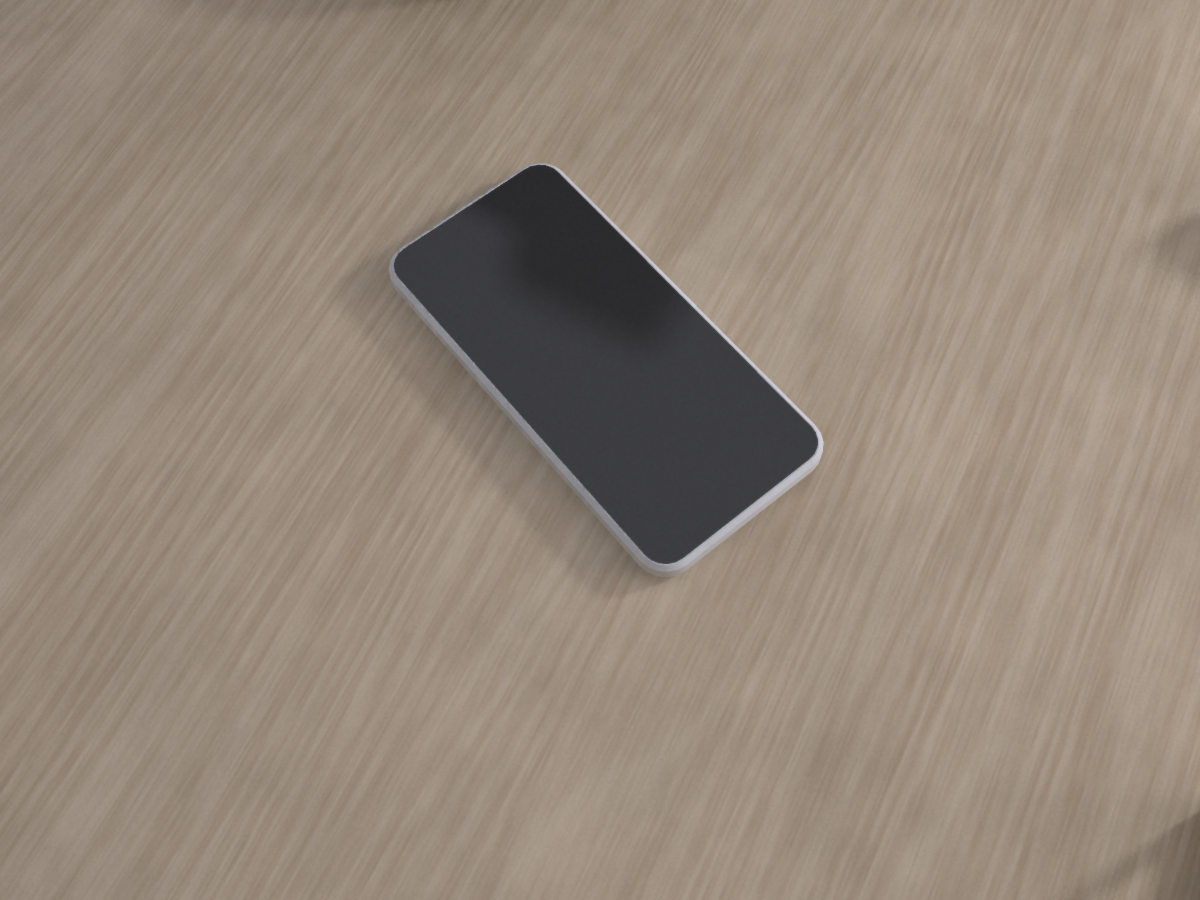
### Compute the norm of the vector from the phone @ (607, 368) to point (654, 451).
0.035 metres

### Quick check: how far is point (565, 290) from point (610, 333)?
0.024 metres

### How far away from the viewer does the phone @ (607, 368) sit?
0.454 metres

### Quick one: depth of point (651, 383)?
0.451 metres

### Find the distance between point (570, 207) and point (600, 367).
0.067 metres

### need distance point (241, 649) to point (651, 383)
0.158 metres

